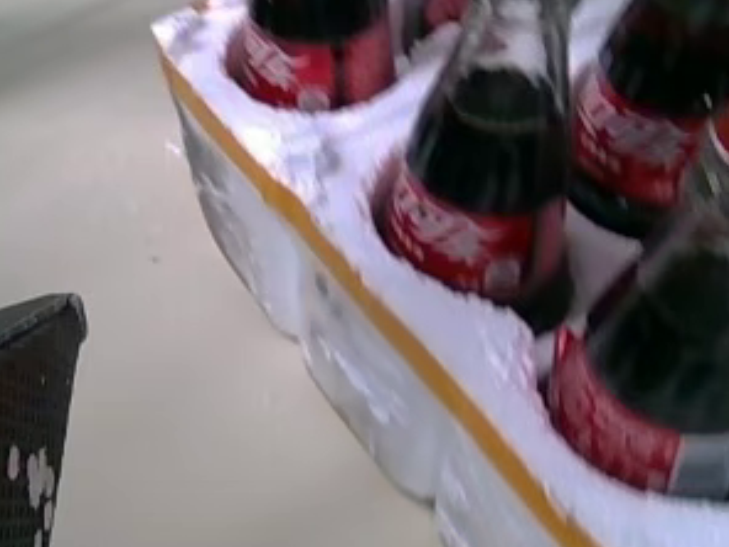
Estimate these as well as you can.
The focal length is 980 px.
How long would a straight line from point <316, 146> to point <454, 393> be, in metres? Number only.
0.09
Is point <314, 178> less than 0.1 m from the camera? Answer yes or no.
no
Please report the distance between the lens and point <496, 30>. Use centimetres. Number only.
24
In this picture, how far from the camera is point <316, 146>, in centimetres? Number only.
30
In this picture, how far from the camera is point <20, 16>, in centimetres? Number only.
50
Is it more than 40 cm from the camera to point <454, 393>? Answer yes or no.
no
